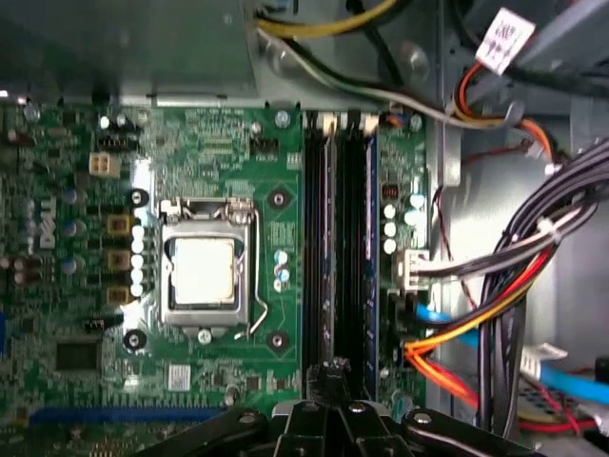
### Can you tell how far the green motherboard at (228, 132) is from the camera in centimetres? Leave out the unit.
20.2

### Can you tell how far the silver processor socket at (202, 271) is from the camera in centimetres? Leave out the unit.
19.4

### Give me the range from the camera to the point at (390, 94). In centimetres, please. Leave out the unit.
19.9

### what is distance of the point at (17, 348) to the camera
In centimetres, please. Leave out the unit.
19.4

